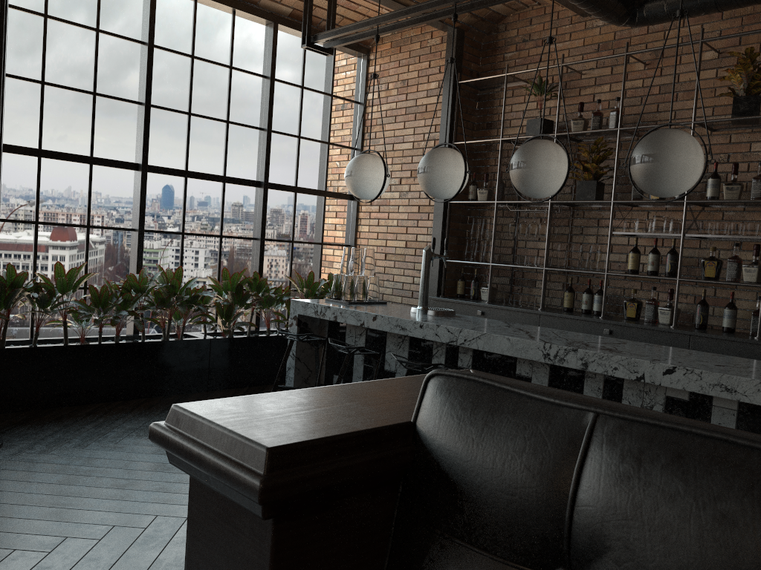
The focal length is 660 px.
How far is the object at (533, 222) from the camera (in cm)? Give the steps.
Edges: (533, 209), (532, 236)
Real size ≈ 24.0 cm
Apparent size = √((533 − 532)² + (236 − 209)²) = 27 px
Depth = focal length × real size / apparent size = 660 × 24.0 / 27 = 586.7 cm
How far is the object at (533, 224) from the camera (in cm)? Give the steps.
Edges: (534, 212), (532, 237)
Real size ≈ 23.1 cm
Apparent size = √((534 − 532)² + (237 − 212)²) = 25 px
Depth = focal length × real size / apparent size = 660 × 23.1 / 25 = 609.8 cm
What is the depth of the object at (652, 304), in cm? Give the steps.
Edges: (653, 286), (650, 323)
Real size ≈ 29.0 cm
Apparent size = √((653 − 650)² + (323 − 286)²) = 37 px
Depth = focal length × real size / apparent size = 660 × 29.0 / 37 = 517.3 cm
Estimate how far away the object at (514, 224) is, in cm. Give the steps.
Edges: (514, 209), (514, 236)
Real size ≈ 25.1 cm
Apparent size = 236 − 209 = 27 px
Depth = focal length × real size / apparent size = 660 × 25.1 / 27 = 613.6 cm
